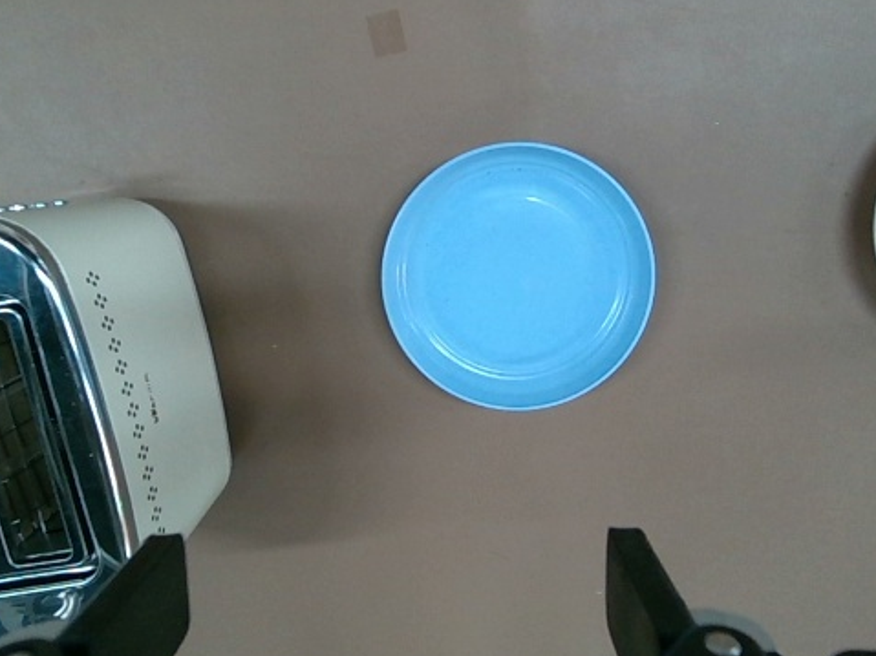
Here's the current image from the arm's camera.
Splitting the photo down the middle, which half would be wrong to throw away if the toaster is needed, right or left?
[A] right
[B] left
[B] left
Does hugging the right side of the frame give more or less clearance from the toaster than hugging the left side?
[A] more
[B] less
[A] more
